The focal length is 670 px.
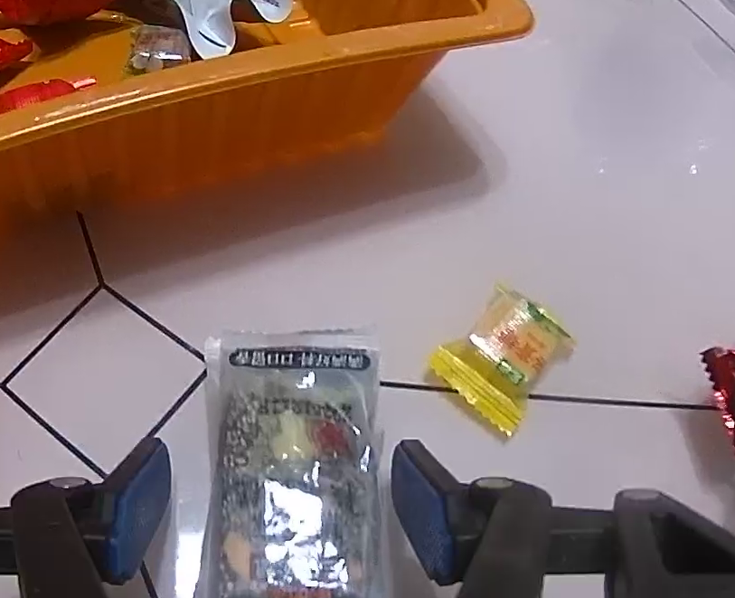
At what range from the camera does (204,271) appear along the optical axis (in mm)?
208

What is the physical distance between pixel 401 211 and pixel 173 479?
0.393 ft

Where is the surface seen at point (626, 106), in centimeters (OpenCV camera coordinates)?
(12.4, -8.9, 29.2)

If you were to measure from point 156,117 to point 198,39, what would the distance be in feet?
0.258

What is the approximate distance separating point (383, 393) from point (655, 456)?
92 mm

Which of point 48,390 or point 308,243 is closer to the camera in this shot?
point 48,390

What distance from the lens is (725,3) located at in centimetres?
37.9

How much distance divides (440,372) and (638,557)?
0.388 ft

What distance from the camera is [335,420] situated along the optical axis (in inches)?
6.13

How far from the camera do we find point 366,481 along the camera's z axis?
15.0cm

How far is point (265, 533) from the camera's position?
0.140 meters

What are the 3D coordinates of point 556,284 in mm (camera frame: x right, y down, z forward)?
(66, -5, 229)

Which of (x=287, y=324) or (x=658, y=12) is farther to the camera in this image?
(x=658, y=12)

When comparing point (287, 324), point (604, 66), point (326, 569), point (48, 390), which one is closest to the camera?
point (326, 569)

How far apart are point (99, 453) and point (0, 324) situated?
5.5 cm

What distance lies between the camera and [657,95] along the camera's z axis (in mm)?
302

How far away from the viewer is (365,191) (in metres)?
0.236

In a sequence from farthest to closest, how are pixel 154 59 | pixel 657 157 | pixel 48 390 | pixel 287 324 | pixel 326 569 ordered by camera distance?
pixel 657 157, pixel 154 59, pixel 287 324, pixel 48 390, pixel 326 569

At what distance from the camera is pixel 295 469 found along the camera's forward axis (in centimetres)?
14.8

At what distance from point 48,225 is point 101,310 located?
0.039 metres

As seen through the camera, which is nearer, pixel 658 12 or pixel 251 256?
pixel 251 256

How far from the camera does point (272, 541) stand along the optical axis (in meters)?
0.139

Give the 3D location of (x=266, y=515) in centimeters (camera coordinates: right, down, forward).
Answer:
(-2.1, 4.8, 14.2)
